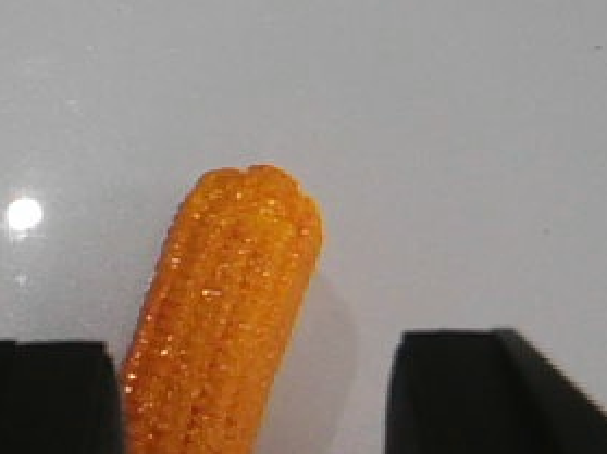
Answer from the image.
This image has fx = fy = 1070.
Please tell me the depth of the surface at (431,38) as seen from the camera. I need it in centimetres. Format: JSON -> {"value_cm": 41.5}
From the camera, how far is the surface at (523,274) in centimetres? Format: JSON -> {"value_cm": 36.6}
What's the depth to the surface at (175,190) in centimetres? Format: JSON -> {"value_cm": 37.9}
